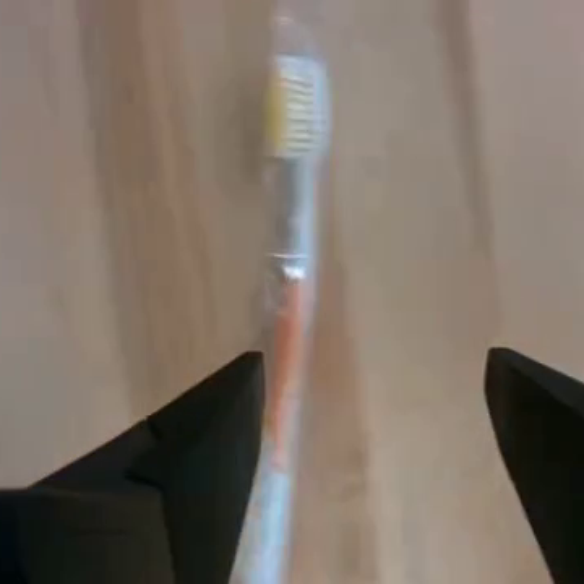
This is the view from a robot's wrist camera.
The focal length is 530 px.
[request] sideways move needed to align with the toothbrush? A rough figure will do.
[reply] 1 inch left
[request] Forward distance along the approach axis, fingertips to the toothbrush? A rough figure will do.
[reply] 3 inches
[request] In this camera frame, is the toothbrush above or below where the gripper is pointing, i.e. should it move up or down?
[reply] Up
